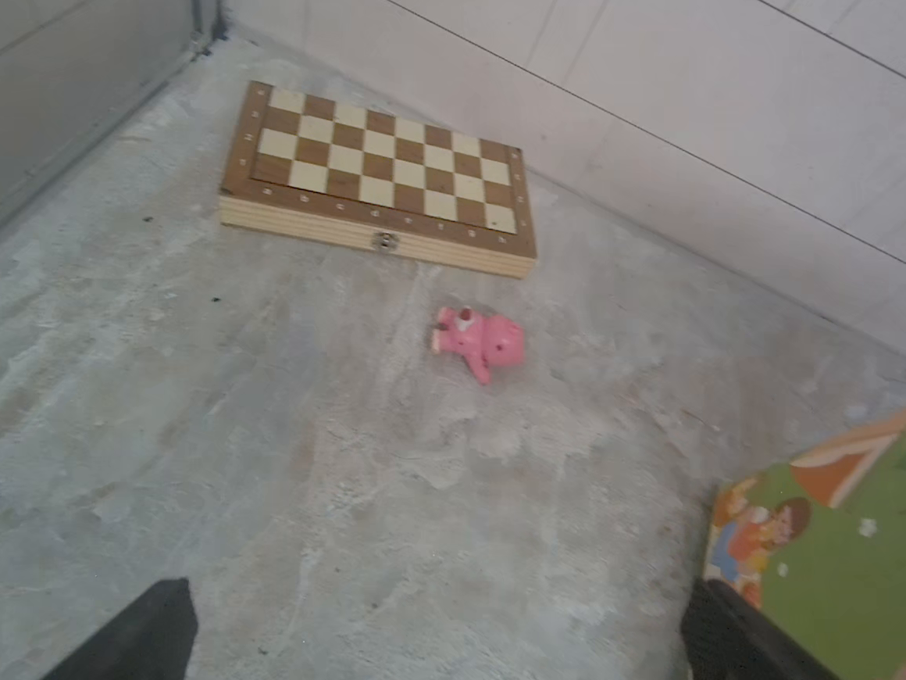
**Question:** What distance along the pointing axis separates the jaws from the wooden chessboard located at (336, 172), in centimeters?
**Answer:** 33.8cm

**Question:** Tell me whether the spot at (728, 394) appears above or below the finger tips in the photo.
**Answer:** above

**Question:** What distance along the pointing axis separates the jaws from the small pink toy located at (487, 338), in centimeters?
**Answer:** 25.2cm

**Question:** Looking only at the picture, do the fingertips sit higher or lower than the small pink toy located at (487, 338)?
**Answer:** lower

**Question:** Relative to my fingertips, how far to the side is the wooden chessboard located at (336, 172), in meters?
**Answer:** 0.074m left

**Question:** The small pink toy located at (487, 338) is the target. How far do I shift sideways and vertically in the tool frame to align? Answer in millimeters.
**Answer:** 37mm right / 93mm down

